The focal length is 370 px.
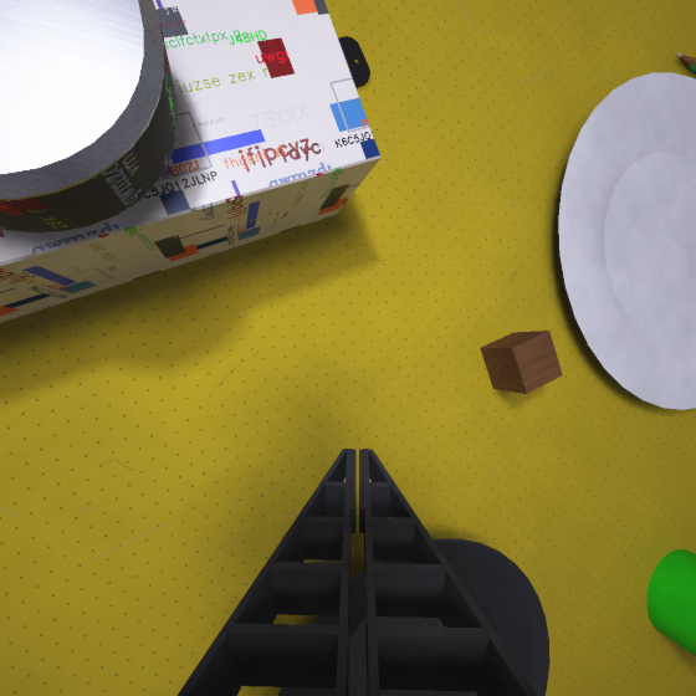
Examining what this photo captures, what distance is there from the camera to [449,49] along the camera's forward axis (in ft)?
0.791

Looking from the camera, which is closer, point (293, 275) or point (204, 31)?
point (204, 31)

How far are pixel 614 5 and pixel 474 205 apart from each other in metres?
0.213

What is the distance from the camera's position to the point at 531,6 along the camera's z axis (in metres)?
0.261

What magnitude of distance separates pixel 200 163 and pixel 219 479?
0.504 ft

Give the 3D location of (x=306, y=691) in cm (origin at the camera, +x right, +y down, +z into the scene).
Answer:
(-2.3, 18.7, 20.0)

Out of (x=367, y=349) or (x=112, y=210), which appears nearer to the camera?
(x=112, y=210)

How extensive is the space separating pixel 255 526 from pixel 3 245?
0.169 metres

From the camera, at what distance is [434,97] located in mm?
238

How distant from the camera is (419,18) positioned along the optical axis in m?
0.234

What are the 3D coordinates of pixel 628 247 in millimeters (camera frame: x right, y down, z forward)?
(218, -78, 286)

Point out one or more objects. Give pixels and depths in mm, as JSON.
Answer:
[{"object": "plate", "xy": [636, 236], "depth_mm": 289}, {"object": "cube", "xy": [522, 362], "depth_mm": 223}, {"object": "box", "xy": [229, 158], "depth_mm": 132}]

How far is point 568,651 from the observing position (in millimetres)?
275

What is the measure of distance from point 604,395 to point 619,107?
0.214 m

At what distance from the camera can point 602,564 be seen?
0.285 metres

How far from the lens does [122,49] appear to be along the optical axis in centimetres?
9.1

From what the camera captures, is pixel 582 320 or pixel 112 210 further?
pixel 582 320

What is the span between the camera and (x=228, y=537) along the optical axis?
20.0 centimetres
